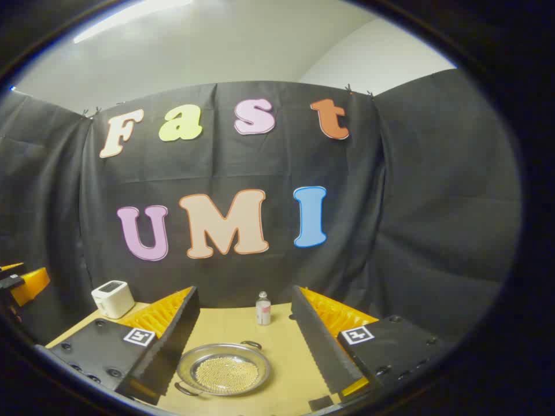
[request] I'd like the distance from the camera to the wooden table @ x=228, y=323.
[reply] 63.7 cm
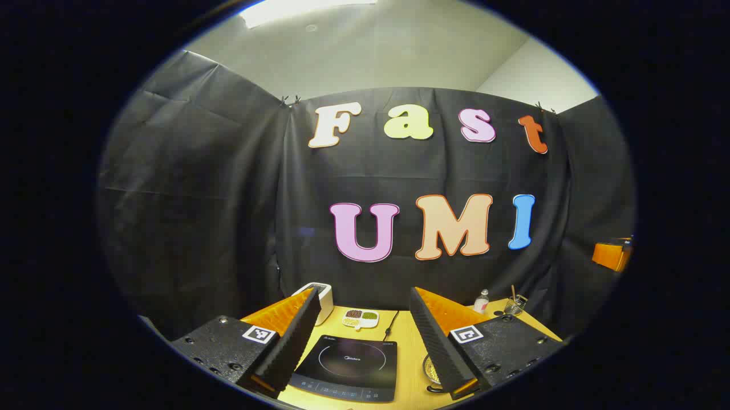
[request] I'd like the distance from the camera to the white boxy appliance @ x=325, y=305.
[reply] 65.2 cm
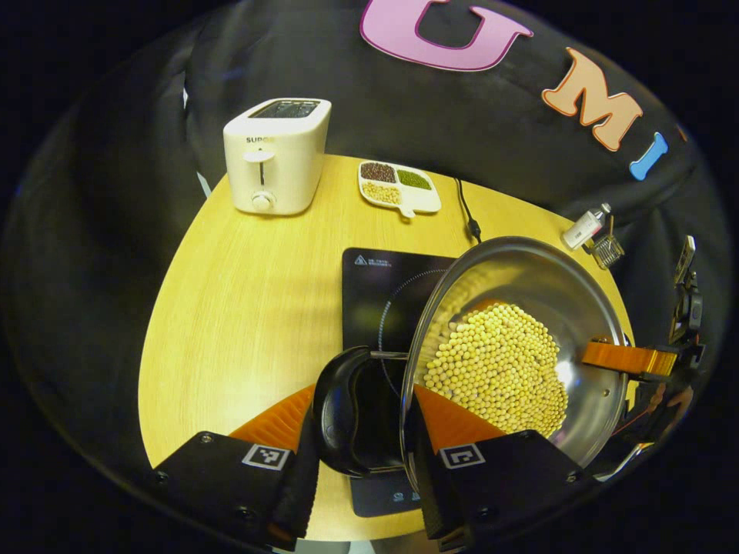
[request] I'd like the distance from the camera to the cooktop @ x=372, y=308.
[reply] 23.1 cm
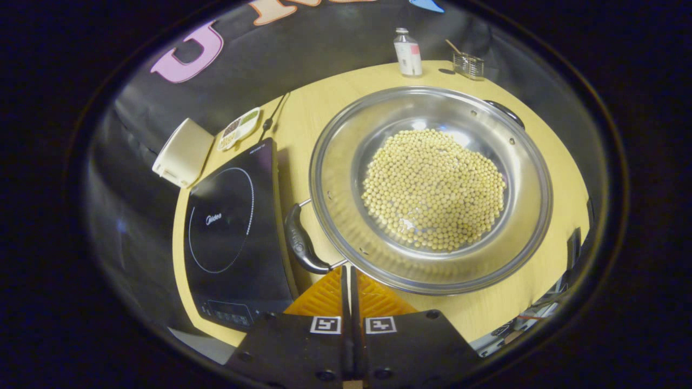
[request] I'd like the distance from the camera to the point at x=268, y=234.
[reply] 19.2 cm
